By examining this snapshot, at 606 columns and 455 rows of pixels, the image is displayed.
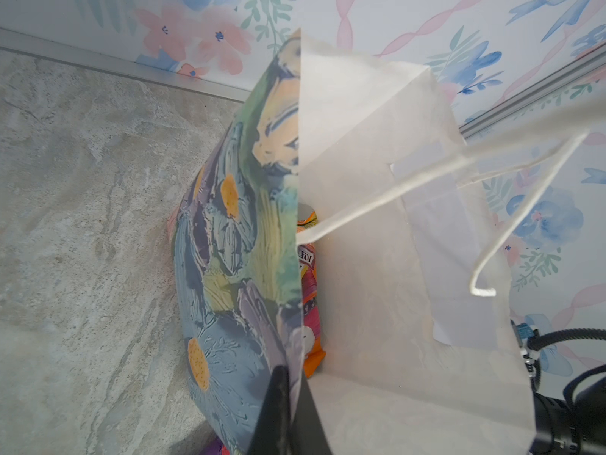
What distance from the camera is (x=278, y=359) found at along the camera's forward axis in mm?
84

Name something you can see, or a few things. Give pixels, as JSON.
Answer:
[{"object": "orange-pink packet", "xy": [309, 275]}]

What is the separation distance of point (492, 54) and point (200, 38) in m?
0.55

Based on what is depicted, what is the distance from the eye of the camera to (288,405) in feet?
0.24

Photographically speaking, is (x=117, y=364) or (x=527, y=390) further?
(x=117, y=364)

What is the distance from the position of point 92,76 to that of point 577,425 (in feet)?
2.18

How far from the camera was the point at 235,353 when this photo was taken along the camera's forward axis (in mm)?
120

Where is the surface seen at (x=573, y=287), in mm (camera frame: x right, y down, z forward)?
(658, 137, 645)

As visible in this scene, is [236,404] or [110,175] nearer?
[236,404]

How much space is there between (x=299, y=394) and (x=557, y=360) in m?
0.92

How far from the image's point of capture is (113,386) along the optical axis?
0.783 feet

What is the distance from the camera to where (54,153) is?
0.26m

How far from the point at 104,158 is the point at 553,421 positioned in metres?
0.57

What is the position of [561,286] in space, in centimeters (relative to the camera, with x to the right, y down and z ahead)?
(64.4, 13.7, 66.1)

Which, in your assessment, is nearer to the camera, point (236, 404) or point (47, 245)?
point (236, 404)

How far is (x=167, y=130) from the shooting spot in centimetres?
33.2

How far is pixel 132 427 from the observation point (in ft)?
0.78

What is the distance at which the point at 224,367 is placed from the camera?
132mm
